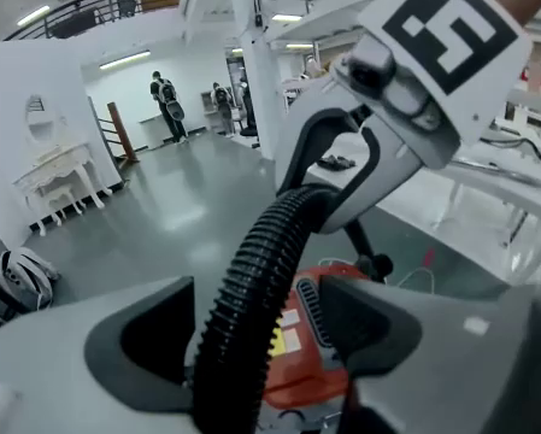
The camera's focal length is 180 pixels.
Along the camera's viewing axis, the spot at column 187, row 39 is 284 cm out.
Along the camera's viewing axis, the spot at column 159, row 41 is 270 cm out.
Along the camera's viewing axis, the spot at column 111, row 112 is 231 cm out.
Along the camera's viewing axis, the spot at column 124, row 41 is 201 cm out.
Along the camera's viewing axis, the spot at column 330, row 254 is 86 cm out.
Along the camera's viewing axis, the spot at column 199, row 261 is 95 cm out.
